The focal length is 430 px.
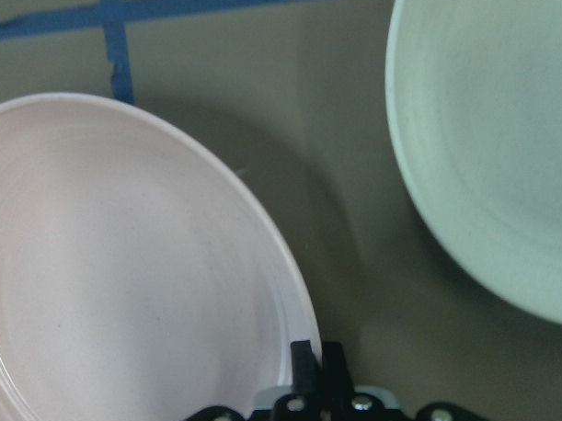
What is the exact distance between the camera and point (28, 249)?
19.6cm

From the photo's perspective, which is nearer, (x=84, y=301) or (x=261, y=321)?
(x=261, y=321)

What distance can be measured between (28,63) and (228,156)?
10.9 cm

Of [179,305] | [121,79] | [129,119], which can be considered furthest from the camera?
[121,79]

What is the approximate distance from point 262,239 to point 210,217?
0.026 meters

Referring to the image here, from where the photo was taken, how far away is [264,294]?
0.557 feet

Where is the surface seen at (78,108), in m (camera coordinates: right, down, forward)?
(-0.079, -0.040, 0.168)

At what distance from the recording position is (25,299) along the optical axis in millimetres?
201

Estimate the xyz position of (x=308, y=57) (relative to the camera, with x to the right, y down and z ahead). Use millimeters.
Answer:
(13, -70, 194)

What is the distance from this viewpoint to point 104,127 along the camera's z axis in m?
0.170

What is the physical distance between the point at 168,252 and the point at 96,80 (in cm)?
9.4

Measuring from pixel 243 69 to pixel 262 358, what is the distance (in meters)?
0.129

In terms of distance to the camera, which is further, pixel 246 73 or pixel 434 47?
pixel 246 73

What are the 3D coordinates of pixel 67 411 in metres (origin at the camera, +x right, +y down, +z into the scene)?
(-0.102, 0.096, 0.203)

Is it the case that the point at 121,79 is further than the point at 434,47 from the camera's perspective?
Yes

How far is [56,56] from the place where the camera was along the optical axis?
20.7cm

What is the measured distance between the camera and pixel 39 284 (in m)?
0.198

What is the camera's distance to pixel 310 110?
196mm

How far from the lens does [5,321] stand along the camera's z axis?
20.4 centimetres

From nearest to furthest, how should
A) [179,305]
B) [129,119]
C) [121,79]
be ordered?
[129,119] < [179,305] < [121,79]

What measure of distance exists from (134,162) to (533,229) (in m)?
0.173

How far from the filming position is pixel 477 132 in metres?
0.184

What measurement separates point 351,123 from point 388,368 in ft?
0.388
